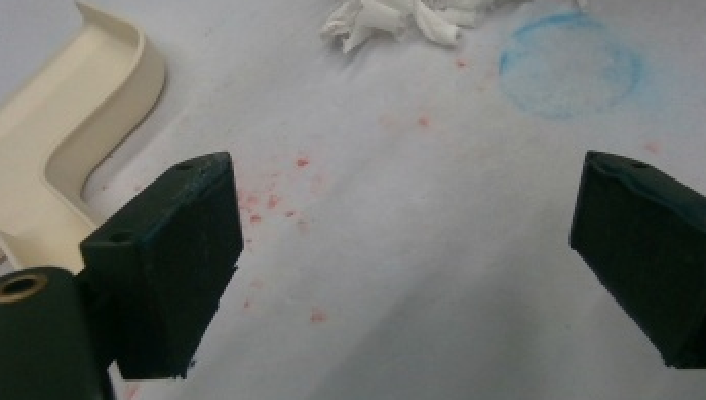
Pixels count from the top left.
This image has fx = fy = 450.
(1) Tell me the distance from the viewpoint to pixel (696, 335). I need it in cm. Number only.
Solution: 7
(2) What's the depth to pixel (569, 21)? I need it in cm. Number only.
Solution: 16
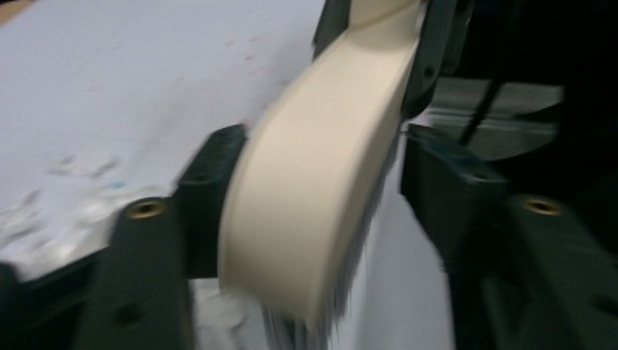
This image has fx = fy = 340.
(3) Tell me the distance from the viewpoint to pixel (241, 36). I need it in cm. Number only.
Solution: 37
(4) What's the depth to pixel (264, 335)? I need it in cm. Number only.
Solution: 18
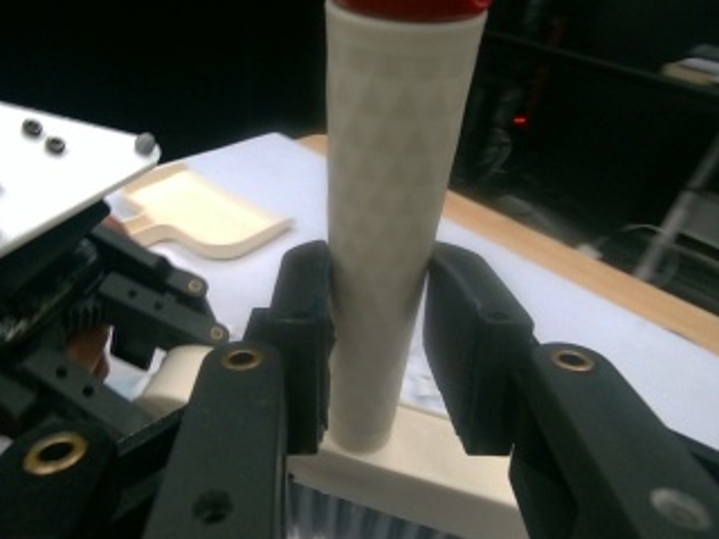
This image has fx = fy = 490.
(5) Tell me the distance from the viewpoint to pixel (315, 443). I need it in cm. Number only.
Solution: 8
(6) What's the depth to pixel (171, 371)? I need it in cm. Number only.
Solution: 17
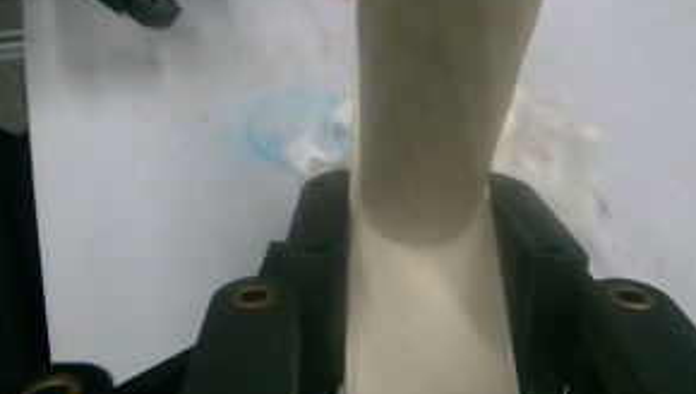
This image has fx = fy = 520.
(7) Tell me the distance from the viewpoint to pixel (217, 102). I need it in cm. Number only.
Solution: 23
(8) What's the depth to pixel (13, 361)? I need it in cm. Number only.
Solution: 20
